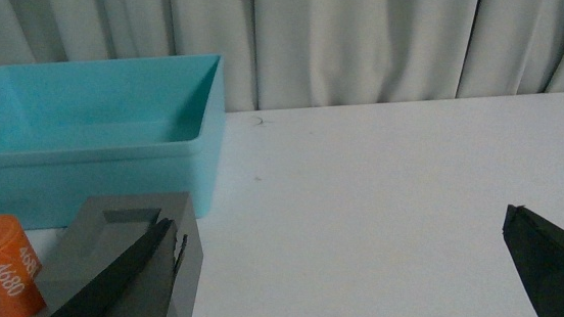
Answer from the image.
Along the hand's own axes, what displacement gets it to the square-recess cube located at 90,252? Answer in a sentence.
Shift 16.0 cm to the left, 16.1 cm down and 14.0 cm forward.
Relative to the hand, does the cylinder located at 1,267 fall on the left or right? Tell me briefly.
Going by the photo, left.
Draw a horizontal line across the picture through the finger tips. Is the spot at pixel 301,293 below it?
Yes.
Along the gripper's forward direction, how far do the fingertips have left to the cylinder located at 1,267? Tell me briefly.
13.7 cm ahead.
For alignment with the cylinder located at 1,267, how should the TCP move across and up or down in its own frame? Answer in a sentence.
To line the gripper up with the cylinder located at 1,267 in its own frame, it should move 22.9 cm to the left and 17.4 cm down.
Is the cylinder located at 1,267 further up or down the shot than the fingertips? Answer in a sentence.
The cylinder located at 1,267 is further down in the shot.
